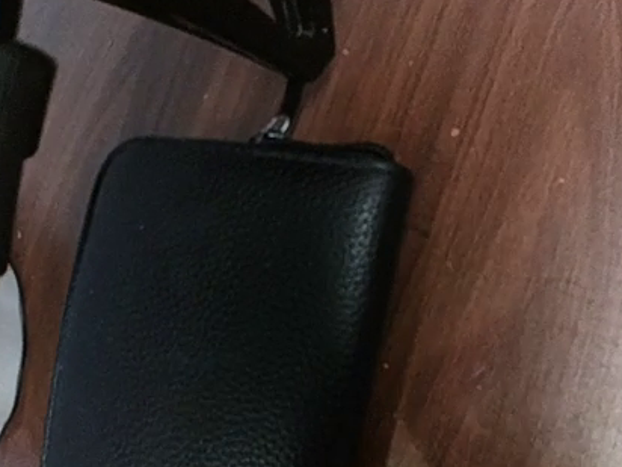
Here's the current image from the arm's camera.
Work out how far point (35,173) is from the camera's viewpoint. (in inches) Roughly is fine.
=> 9 in
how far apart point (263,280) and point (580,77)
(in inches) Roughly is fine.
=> 4 in
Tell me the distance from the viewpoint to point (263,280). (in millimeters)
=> 133 mm
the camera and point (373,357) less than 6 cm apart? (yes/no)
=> no
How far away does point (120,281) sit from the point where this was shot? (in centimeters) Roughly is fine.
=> 15 cm
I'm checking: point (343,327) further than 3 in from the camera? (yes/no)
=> yes
